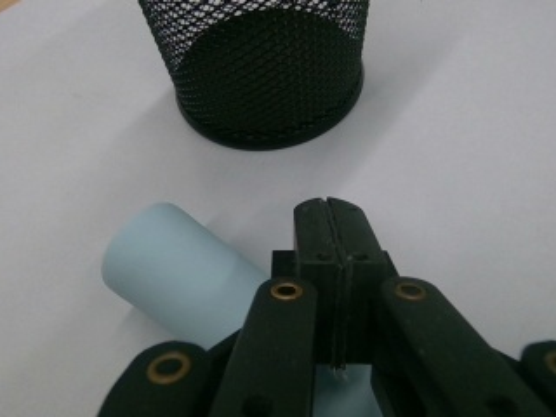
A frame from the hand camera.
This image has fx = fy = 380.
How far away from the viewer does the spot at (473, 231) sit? Roughly 12.4cm.
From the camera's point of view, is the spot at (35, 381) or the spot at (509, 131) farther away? the spot at (509, 131)
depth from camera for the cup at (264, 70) That's 12.6cm.
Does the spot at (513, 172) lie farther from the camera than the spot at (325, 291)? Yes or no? yes
